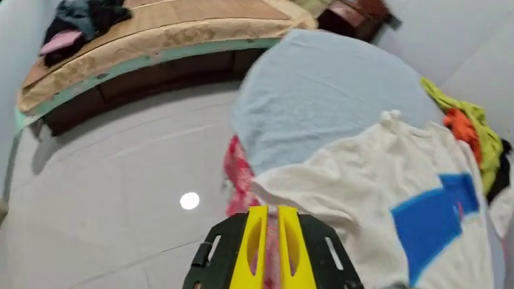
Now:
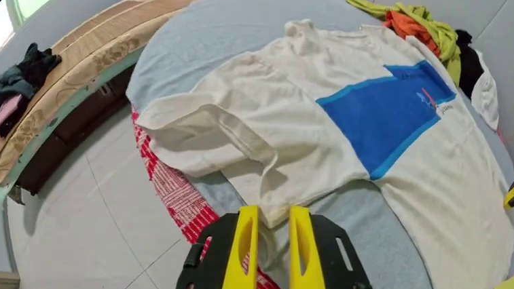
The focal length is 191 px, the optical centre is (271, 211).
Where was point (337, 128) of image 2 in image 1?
[398, 239]
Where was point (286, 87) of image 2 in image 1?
[374, 187]
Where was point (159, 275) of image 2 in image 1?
[155, 269]
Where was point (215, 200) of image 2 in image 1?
hidden
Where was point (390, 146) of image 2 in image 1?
[424, 258]
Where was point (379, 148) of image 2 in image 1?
[417, 260]
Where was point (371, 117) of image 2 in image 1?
[419, 231]
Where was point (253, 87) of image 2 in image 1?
[352, 180]
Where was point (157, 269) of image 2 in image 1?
[155, 263]
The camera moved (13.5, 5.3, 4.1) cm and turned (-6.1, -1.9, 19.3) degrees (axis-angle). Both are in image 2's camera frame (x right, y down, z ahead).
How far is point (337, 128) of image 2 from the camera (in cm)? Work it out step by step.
Same point in image 1: (398, 239)
Lens distortion: too large to triangulate
Depth ≈ 23.2 cm
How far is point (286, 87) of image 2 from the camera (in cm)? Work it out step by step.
Same point in image 1: (374, 187)
Lens distortion: too large to triangulate
Depth ≈ 24.2 cm
